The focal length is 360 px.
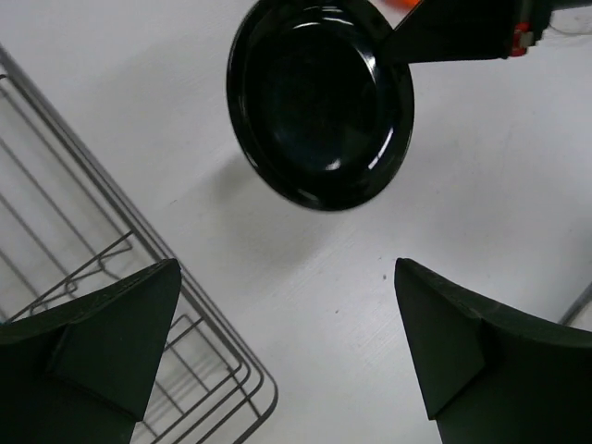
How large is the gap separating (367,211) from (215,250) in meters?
0.180

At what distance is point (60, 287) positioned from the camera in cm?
34.8

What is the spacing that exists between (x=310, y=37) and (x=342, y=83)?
0.038 metres

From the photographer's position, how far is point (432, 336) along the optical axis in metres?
0.110

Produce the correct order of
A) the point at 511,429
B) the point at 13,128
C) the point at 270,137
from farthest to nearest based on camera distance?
the point at 13,128
the point at 270,137
the point at 511,429

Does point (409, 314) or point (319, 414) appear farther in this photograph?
point (319, 414)

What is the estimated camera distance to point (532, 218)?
481mm

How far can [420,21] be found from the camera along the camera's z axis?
24.9 cm

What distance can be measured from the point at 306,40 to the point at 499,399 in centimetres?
24.1

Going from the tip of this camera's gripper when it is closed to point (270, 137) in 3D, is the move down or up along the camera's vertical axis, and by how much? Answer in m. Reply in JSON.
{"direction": "up", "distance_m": 0.076}

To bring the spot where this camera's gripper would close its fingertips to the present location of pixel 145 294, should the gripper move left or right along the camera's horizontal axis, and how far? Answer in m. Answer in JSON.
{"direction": "left", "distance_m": 0.045}

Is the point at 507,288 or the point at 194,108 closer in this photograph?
the point at 194,108

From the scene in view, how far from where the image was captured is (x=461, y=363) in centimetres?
9.0

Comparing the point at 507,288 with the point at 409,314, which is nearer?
the point at 409,314

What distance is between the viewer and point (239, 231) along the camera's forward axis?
1.291 feet

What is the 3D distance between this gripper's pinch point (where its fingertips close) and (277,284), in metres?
0.252

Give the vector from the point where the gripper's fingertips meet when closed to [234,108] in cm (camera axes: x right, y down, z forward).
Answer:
(-3.2, -8.7, 6.6)

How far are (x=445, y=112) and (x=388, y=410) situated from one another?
373mm

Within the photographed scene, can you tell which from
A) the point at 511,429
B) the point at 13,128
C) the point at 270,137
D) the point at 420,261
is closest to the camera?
the point at 511,429

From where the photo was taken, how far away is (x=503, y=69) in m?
0.495

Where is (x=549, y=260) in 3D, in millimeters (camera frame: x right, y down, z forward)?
(337, 45, 481)

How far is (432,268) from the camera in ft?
1.445

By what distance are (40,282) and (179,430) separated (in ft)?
0.654

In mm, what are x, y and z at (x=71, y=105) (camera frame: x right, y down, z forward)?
(-233, -125, 368)

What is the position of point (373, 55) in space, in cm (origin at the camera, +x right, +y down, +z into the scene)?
(5.5, -12.6, 26.4)

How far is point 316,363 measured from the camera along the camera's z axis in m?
0.398

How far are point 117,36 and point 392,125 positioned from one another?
0.317 meters
